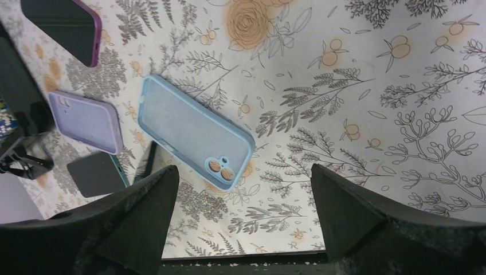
Input: how far in front of the tool tip is the blue case at (210, 144), along the approach
Answer in cm. Format: JSON
Output: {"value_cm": 9.4}
Input: Camera view: the phone at (65, 18) left or right of the gripper? Format: JSON
Output: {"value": "left"}
Input: distance camera the phone at (65, 18)
Answer in cm. Format: JSON
Output: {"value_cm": 31.1}
Input: from the fingertips, is the lilac case at (85, 117) under 20 cm away
Format: JSON
Output: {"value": false}
Input: The blue case at (210, 144) is to the right of the end effector, true? Format: JSON
Output: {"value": false}
